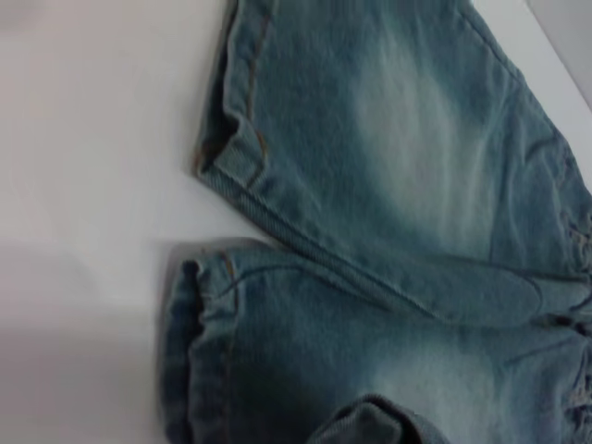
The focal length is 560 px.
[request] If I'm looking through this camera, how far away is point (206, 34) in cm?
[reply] 20.7
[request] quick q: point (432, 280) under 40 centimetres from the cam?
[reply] yep
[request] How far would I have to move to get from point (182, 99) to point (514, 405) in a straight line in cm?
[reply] 31.5
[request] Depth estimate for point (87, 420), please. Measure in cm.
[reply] 16.4
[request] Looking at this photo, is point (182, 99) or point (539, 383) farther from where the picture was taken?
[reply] point (539, 383)
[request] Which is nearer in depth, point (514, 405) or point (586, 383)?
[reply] point (514, 405)
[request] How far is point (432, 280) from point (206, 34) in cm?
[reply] 15.1
